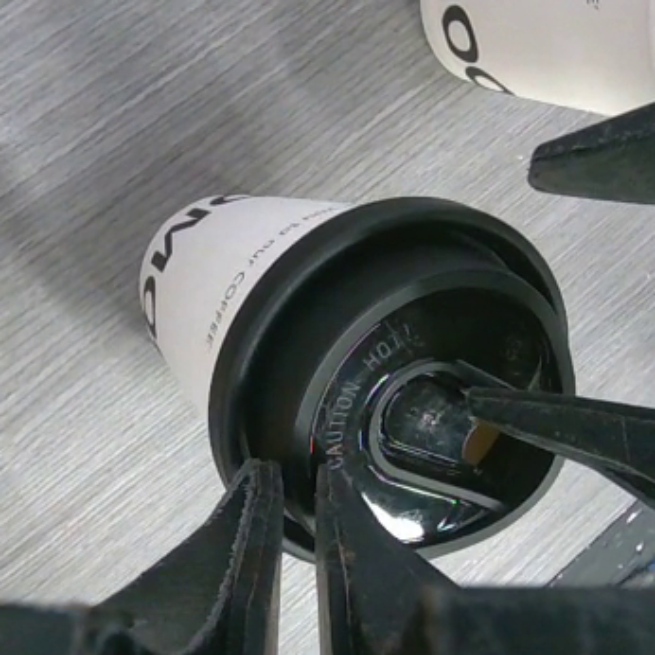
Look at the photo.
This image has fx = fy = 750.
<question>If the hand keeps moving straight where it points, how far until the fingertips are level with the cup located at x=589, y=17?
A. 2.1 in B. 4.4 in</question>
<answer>B</answer>
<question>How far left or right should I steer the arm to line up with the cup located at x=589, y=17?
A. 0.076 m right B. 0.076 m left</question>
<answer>A</answer>
